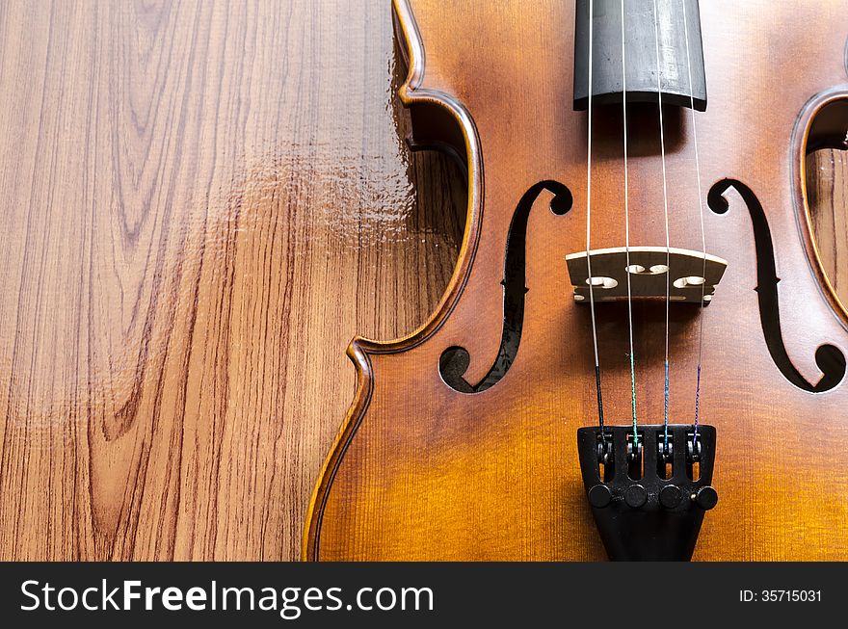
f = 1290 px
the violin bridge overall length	1.7 inches
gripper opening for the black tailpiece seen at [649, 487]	1.4 inches
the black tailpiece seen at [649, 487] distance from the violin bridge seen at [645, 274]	2.5 inches
